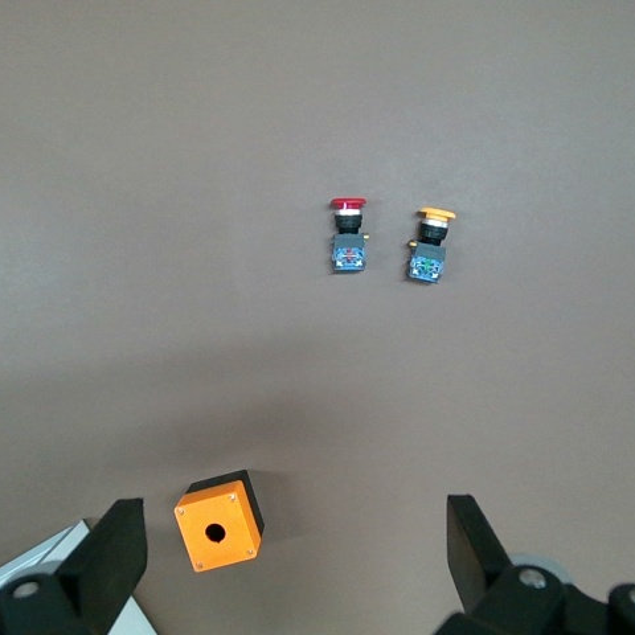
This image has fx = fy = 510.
alignment move for the orange box seen at <218, 519>? Left 10.4cm and down 19.6cm
gripper pushed 80cm where it points... still short of the orange box seen at <218, 519>? Reply YES or NO. NO
